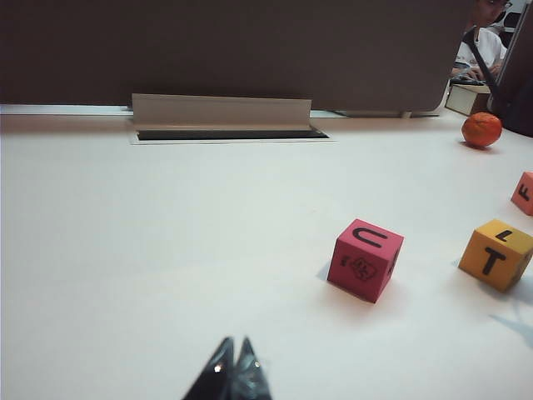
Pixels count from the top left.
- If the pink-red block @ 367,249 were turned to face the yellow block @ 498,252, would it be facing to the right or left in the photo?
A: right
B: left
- A
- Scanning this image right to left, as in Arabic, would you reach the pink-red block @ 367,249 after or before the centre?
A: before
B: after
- A
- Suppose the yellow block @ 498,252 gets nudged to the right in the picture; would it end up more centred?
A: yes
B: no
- B
